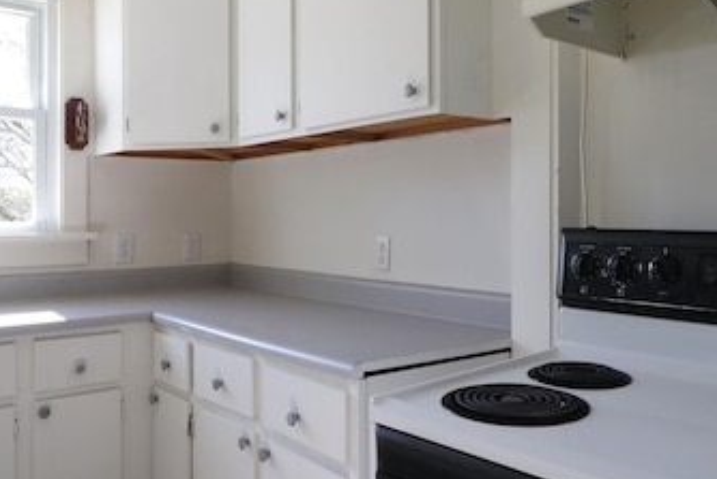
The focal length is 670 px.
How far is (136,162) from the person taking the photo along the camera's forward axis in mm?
2756

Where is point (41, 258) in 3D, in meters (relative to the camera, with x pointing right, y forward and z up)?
(-1.20, 2.52, -0.07)

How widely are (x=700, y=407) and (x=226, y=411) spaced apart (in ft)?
3.89

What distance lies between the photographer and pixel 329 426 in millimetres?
1488

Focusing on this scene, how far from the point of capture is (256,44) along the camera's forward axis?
213 cm

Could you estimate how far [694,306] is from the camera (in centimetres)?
127

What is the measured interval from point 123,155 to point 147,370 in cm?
93

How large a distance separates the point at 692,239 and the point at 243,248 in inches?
78.1

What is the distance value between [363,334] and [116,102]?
1.39m

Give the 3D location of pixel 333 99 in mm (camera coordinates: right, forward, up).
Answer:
(-68, 1835, 393)

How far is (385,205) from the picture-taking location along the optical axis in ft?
7.15

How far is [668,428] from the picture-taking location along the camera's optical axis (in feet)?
3.24

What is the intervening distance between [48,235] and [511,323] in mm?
1797

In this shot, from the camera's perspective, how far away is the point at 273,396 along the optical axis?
5.42 feet

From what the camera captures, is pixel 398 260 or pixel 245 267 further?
pixel 245 267

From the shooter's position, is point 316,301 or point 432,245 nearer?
point 432,245

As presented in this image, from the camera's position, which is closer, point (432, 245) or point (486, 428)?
point (486, 428)

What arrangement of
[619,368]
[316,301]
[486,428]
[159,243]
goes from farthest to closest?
[159,243]
[316,301]
[619,368]
[486,428]

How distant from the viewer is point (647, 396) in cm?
116

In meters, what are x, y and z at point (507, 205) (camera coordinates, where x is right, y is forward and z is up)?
(0.40, 1.79, 0.10)

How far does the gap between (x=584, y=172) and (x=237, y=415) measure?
1.08m

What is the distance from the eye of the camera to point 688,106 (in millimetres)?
1410

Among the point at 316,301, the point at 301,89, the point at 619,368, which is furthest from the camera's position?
the point at 316,301
